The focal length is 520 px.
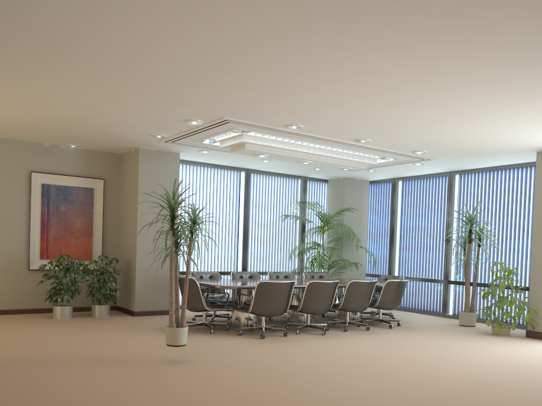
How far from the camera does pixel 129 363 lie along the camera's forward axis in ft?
18.2

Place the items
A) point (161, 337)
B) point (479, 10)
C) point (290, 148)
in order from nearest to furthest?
point (479, 10), point (161, 337), point (290, 148)

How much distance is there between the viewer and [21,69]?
5.45 m

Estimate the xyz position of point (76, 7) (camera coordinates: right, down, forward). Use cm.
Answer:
(-143, -143, 402)

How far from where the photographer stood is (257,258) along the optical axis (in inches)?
461

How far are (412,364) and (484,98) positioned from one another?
3.11m

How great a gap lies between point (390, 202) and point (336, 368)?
23.9ft

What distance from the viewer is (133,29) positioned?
14.3ft

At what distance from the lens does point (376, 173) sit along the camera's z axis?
11646 mm

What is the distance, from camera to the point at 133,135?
847 cm

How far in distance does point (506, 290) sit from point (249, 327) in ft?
17.2

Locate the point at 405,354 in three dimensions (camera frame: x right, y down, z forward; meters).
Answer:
(1.74, 1.96, 6.61)

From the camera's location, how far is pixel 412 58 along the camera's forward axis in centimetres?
481

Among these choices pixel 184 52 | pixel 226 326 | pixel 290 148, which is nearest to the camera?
pixel 184 52

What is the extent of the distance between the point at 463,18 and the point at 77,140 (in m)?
6.88

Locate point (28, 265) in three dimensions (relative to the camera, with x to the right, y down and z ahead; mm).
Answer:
(-4298, 1110, 9118)

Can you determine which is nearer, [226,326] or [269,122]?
[269,122]

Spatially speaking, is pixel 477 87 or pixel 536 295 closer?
pixel 477 87

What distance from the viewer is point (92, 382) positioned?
15.4 ft

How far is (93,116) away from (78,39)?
2824 millimetres

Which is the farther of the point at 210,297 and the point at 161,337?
the point at 210,297

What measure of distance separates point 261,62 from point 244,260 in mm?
6878

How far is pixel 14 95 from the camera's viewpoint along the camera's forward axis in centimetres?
641
